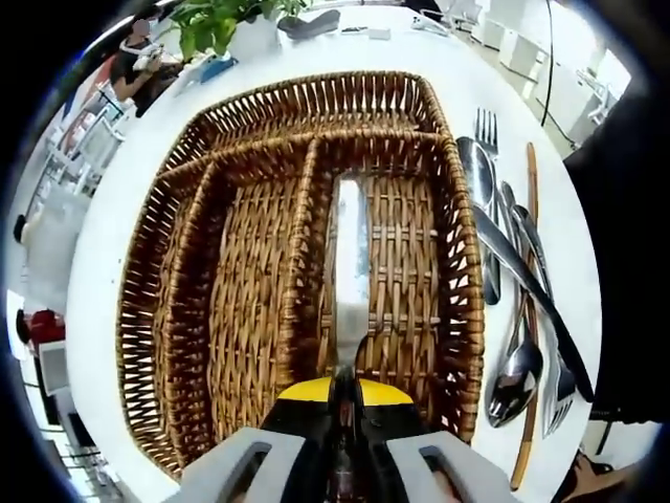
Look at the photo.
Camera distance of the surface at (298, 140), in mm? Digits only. 124
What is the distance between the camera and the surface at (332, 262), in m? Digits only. 0.142
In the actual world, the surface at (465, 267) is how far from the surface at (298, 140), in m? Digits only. 0.124
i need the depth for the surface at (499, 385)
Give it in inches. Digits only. 4.3
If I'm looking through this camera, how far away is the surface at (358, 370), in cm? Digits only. 12.4
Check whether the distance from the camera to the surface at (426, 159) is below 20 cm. Yes.
